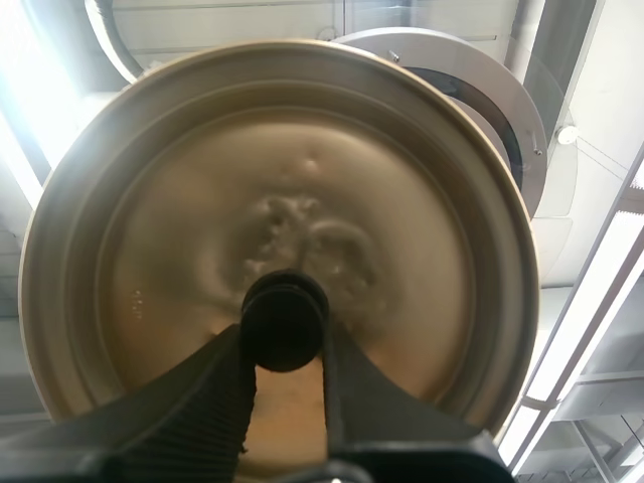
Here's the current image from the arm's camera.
What's the depth to the spot at pixel 103,75, in m? Number only. Answer: 1.43
Distance of the spot at pixel 568,416 from the lens, in m? Number only. Answer: 2.24
The spot at pixel 519,58 is how far from the camera, in m? Number only. Answer: 1.36
What's the camera depth reading for the spot at pixel 581,290, in m? Number only. Answer: 1.37
Give the depth of the spot at pixel 195,34 relative to the camera. (in m) Number only. Answer: 1.35
How much distance separates the camera from the spot at pixel 616,105, in m? Number only. Answer: 1.48
